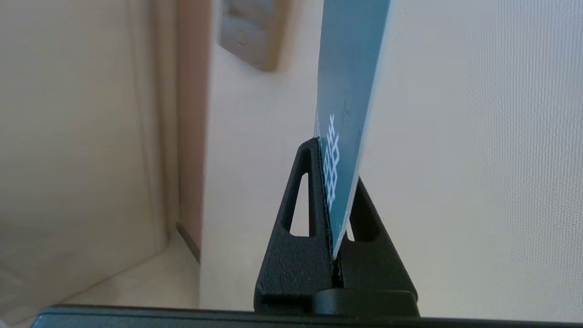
### camera to the spot at pixel [62, 266] distance pls
(in centimeters) Number only.
73.1

### Estimate the camera's range to the spot at pixel [434, 48]. (in centimeters) Number only.
16.8

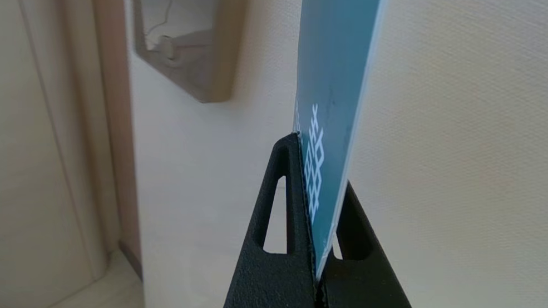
### camera to the spot at pixel [53, 127] distance pls
(in centimeters) Number only.
57.1

### Estimate the camera's range to the spot at pixel [57, 14]. (in centimeters) Number only.
48.6

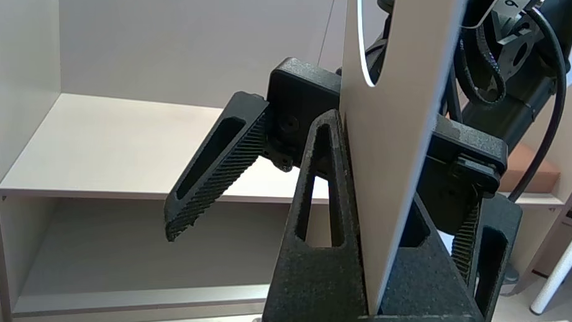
### camera to the spot at pixel [42, 178] distance pls
(in centimeters) Number only.
79.4

### Estimate the camera's range to the spot at pixel [241, 14]. (in centimeters) Number only.
107.0

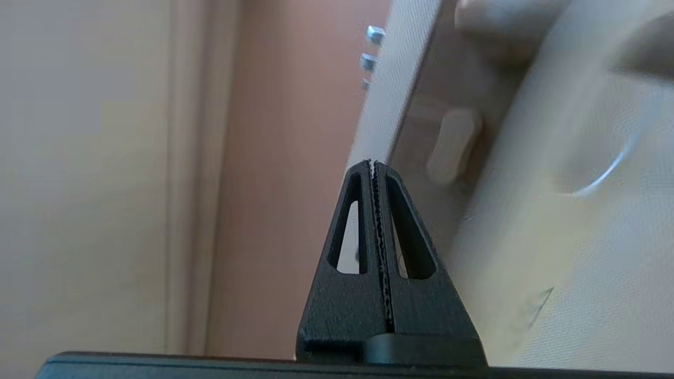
### camera to the spot at pixel [332, 155] distance pls
(in centimeters) Number only.
36.7

### Estimate the camera's range to the spot at pixel [273, 153]. (in centimeters) Number only.
43.6

